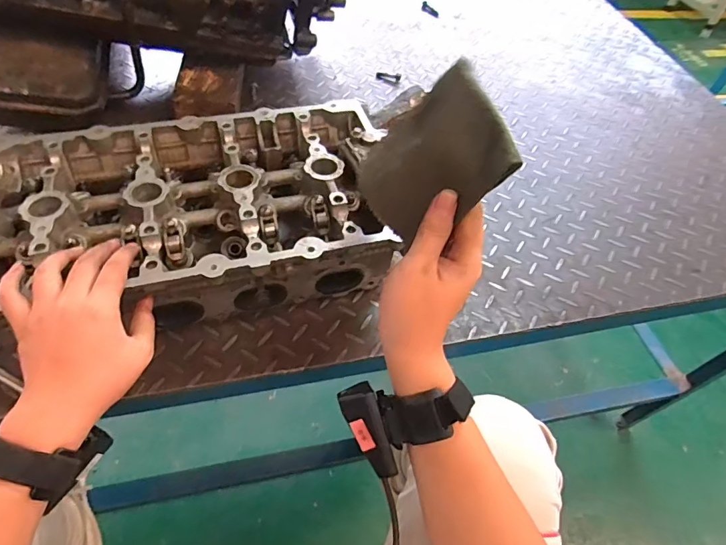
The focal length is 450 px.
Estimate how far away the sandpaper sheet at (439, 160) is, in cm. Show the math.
Opposite edges: (374, 215), (496, 107)
Actual size ≈ 12.1 cm
Size in the image = √((496 - 374)² + (215 - 107)²) = 163 px
Distance from the camera = focal length × actual size / size in the image = 450 × 12.1 / 163 = 33.4 cm
